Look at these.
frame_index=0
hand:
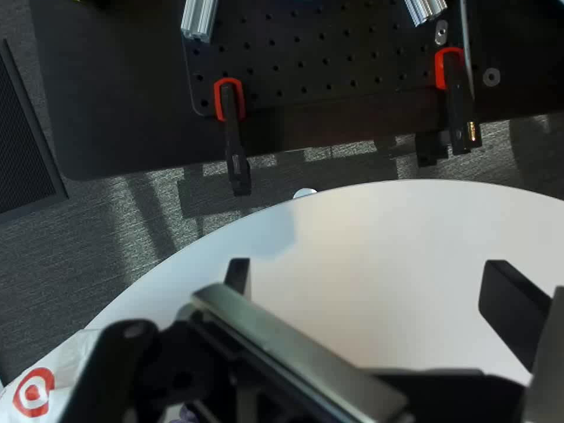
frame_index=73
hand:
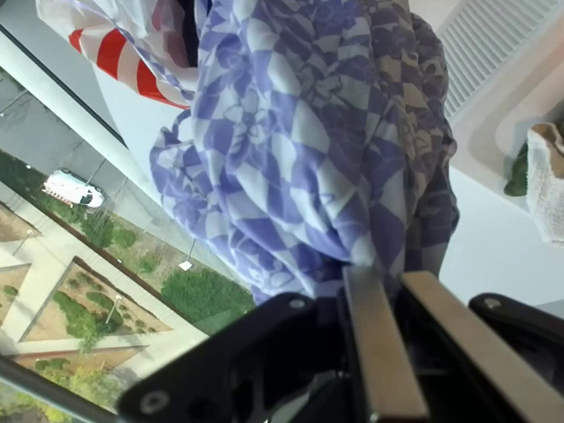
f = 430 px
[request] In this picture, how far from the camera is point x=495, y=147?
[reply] 42.5 centimeters.
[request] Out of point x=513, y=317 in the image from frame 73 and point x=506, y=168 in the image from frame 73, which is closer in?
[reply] It looks like point x=513, y=317 in the image from frame 73 is nearer.
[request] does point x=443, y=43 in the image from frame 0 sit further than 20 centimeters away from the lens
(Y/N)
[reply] Y
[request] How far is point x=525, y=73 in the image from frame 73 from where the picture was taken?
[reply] 38.1 centimeters from the camera.
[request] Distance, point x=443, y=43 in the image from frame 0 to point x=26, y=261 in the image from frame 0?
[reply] Looks like 118.4 centimeters.
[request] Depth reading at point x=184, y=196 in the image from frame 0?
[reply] It's roughly 119.3 centimeters from the lens.
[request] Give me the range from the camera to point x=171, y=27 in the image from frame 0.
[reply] 47.0 centimeters.
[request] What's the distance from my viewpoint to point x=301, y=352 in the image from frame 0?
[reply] About 9.0 centimeters from the camera.
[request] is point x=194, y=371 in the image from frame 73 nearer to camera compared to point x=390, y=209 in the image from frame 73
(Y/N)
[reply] Y
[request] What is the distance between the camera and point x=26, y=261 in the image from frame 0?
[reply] I'd say 119.3 centimeters.
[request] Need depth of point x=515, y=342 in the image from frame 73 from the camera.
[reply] About 11.2 centimeters.
